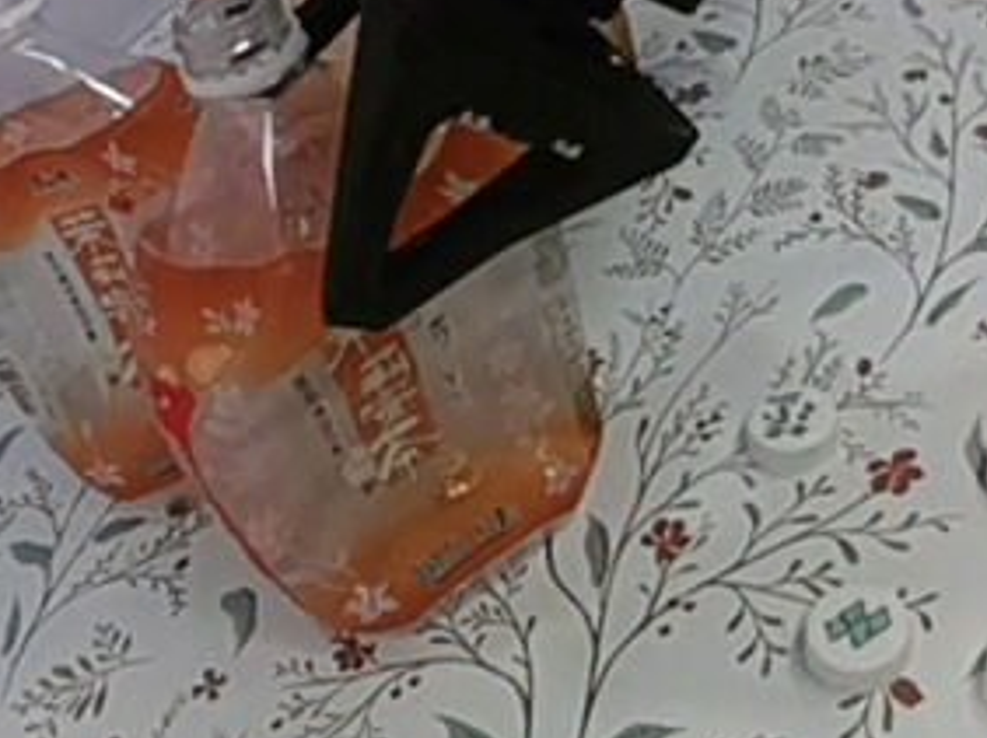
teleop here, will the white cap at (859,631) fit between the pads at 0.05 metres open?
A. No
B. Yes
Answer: B
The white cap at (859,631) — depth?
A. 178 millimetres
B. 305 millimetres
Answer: B
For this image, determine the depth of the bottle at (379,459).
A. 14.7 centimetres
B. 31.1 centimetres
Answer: B
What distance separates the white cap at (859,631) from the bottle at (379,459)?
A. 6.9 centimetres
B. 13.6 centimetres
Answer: B
